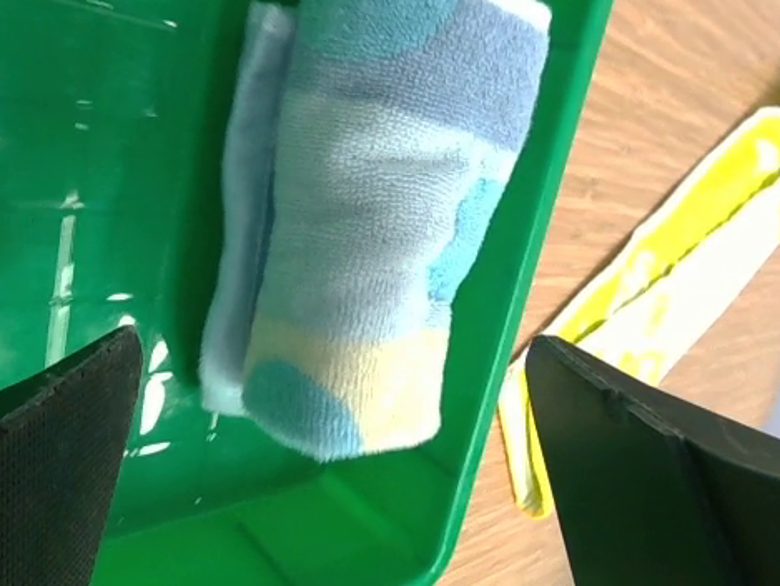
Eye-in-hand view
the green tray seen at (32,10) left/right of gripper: left
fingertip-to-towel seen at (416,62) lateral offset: 19 millimetres right
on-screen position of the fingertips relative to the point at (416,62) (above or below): below
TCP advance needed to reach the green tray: 62 millimetres
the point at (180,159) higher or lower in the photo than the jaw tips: higher
